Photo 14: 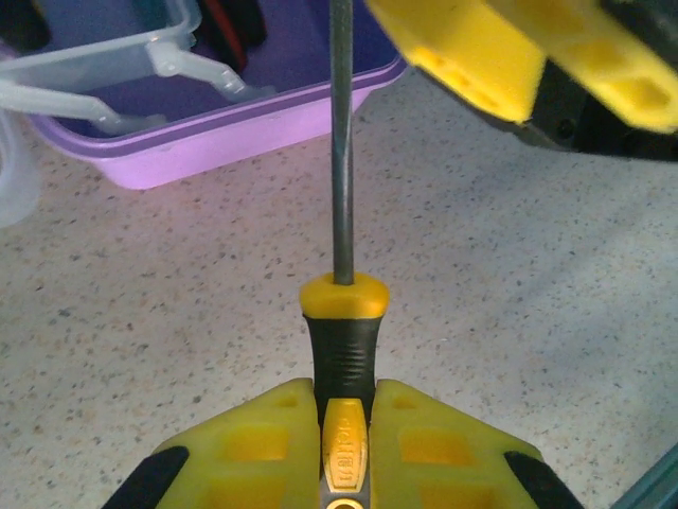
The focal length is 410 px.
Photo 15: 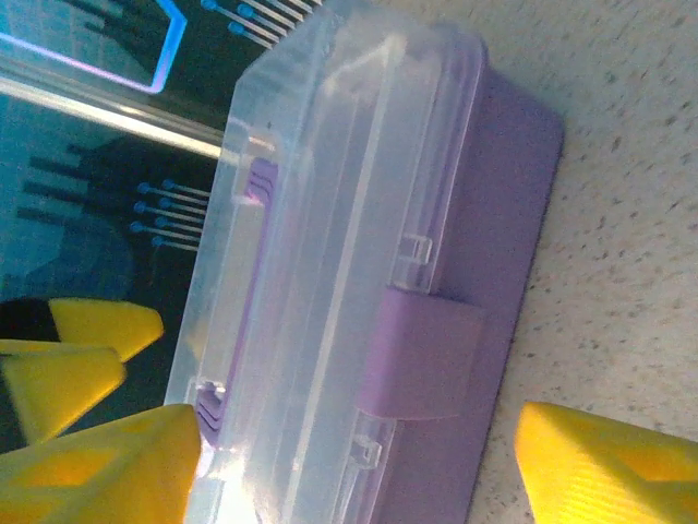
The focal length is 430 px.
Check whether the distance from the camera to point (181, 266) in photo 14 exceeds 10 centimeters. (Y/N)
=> Y
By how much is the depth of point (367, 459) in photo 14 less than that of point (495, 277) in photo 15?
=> 11.2 centimeters
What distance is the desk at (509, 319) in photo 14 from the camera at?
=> 25.9 centimeters
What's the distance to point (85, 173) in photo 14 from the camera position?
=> 20.3 centimeters
